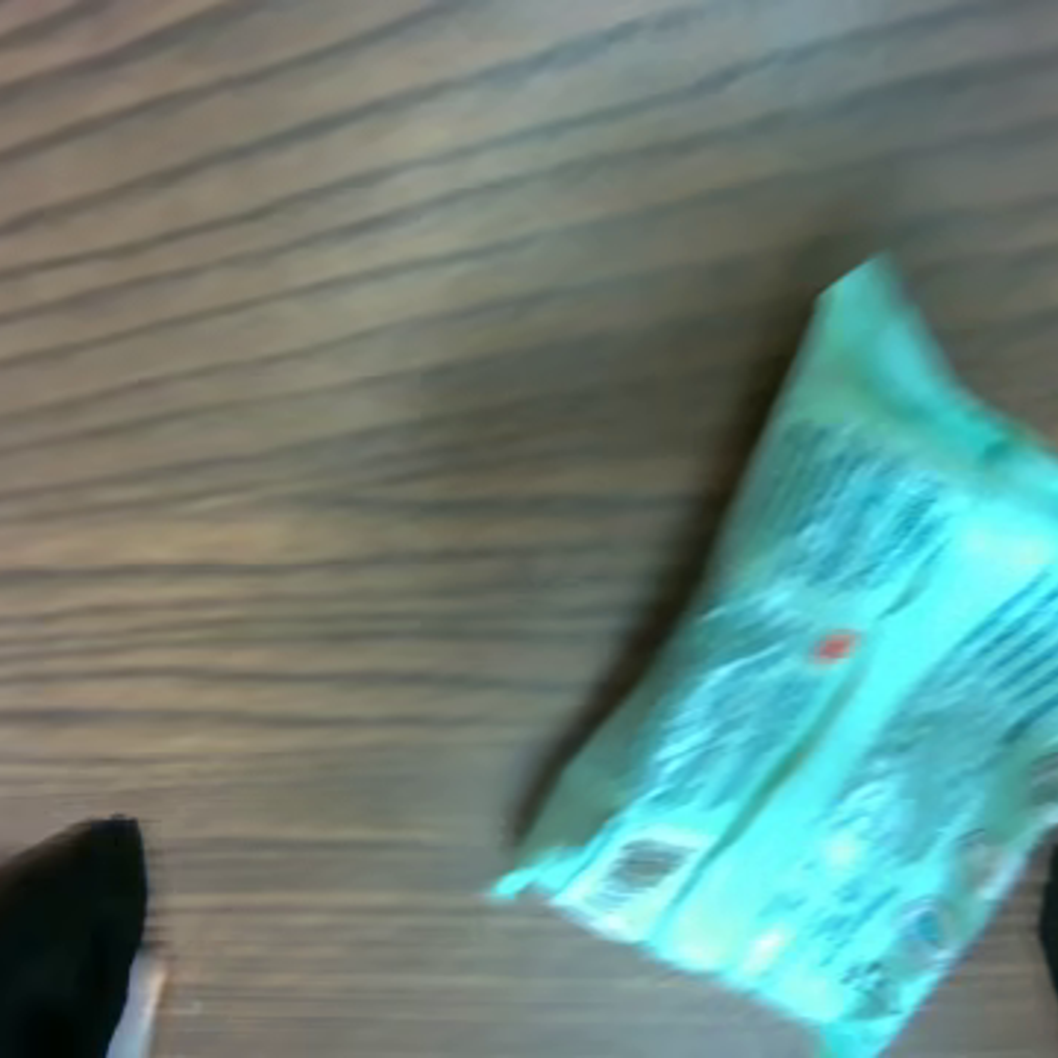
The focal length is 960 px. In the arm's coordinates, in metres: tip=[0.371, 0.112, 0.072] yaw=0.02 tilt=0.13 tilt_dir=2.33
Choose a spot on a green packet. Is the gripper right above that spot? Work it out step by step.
Green packet: pixel (938, 662)
Spot straight below the gripper: (642, 580)
Error right in the image ≈ 0.044 m
Error up in the image ≈ 0.001 m
Image right, in the arm's axes = (cos(yaw), sin(yaw)) = (cos(0.02), sin(0.02)) = (1.000, 0.020)
Image up, in the arm's axes = (-sin(yaw), cos(yaw)) = (-0.020, 1.000)
Move = error right * image right + error up * image up = 0.044 * (1.000, 0.020) + 0.001 * (-0.020, 1.000) = (0.044, 0.002) m
Target = tip + move = (0.371, 0.112) + (0.044, 0.002) = (0.415, 0.114) m
Length of the move = sqrt(0.044^2 + 0.002^2) = 0.044 m
Lined up (within 0.02 m)? 0.044 >= 0.02, so no
